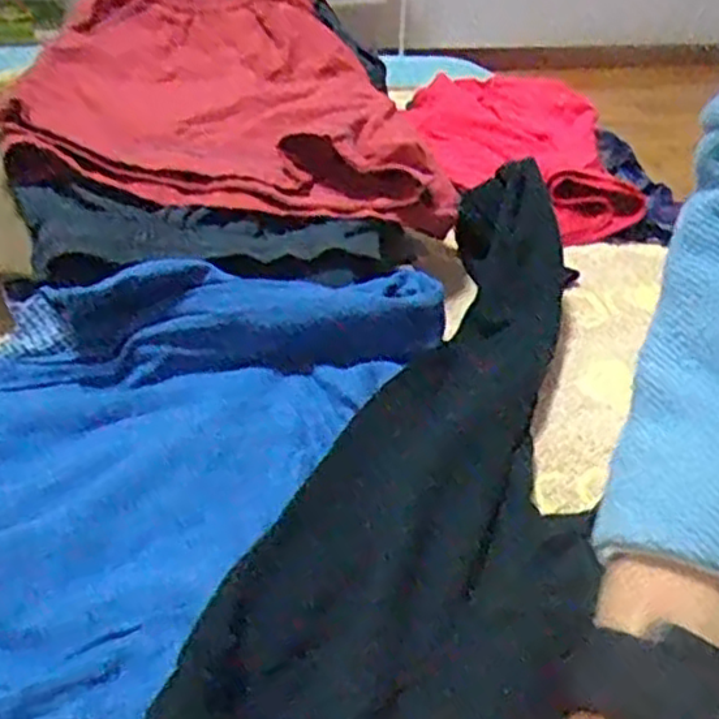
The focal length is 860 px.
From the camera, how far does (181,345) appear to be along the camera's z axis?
0.483 m

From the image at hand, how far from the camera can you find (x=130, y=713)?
324 millimetres

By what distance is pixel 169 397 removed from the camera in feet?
1.533

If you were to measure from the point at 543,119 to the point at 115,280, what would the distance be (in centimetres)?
52.4

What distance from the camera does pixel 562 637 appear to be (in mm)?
342

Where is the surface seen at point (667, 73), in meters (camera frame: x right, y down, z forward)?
(0.939, -0.872, 2.575)

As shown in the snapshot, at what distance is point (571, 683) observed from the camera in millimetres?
326

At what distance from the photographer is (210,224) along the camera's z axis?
535 mm

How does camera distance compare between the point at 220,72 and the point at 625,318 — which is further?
the point at 220,72

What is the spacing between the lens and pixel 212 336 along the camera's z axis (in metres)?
0.485

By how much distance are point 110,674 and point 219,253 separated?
25.6cm

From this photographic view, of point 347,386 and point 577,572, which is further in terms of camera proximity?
point 347,386

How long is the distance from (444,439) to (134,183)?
0.257 m

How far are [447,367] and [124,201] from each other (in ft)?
0.733

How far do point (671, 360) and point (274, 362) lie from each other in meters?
0.270

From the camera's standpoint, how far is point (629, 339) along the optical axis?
57.2 centimetres

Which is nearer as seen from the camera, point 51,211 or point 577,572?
point 577,572

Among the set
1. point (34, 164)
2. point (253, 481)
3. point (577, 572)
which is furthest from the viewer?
point (34, 164)

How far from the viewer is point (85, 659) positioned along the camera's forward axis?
0.339 m

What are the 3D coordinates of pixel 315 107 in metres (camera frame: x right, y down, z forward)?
(-0.031, -0.182, 0.622)

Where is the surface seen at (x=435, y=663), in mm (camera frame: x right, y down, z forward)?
(30, 118, 332)

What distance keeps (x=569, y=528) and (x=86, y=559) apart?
0.218 m

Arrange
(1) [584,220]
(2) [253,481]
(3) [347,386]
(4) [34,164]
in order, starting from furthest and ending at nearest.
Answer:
(1) [584,220] > (4) [34,164] > (3) [347,386] > (2) [253,481]
